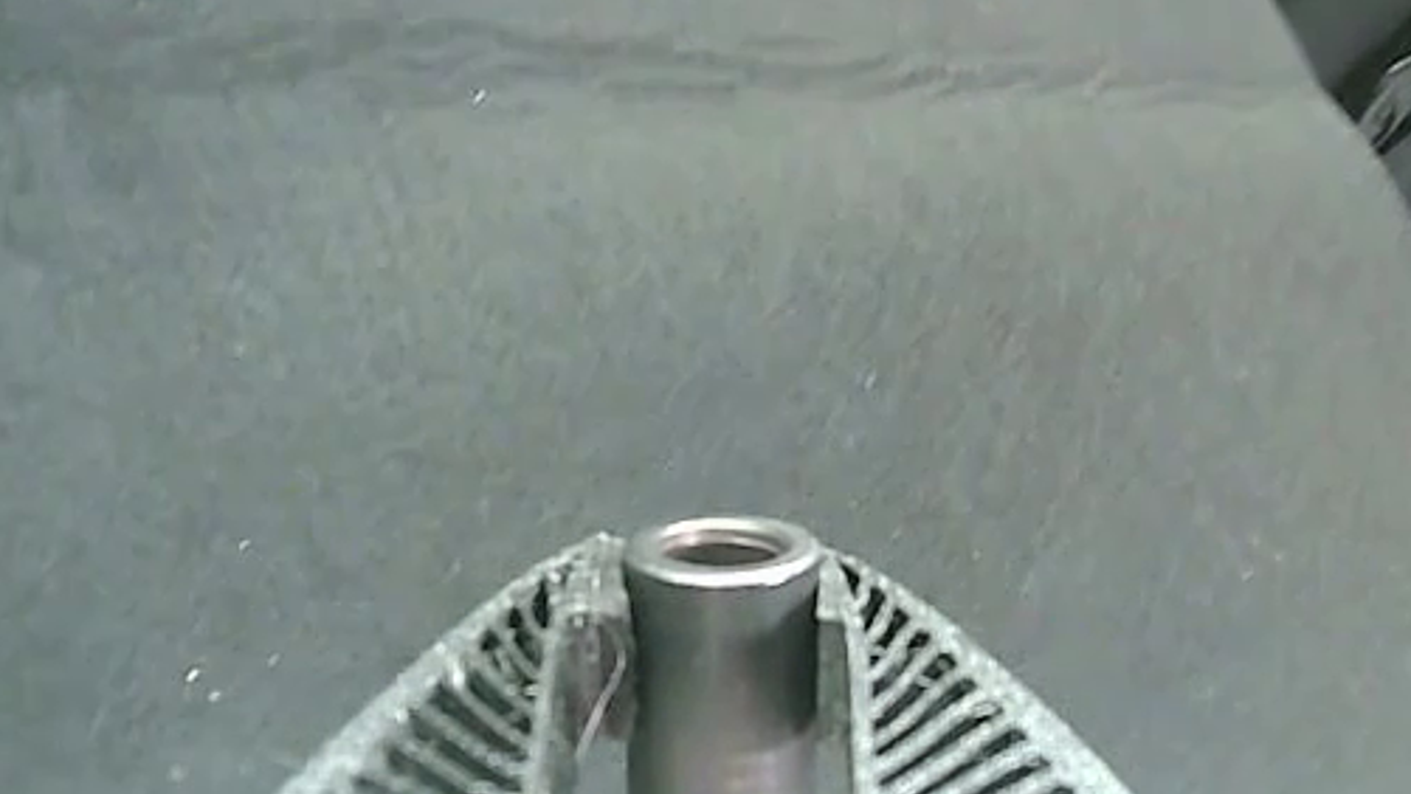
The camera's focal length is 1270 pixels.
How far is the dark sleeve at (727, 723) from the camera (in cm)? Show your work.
Real size ~ 1.8 cm
Endpoints: (632, 723), (812, 723)
Size in pixels = 812 - 632 = 180 px
Distance from the camera = focal length * real size / size in pixels = 1270 * 1.8 / 180 = 12.7 cm
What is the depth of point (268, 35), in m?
0.225
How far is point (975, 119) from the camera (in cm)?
32.9
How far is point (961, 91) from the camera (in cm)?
33.1
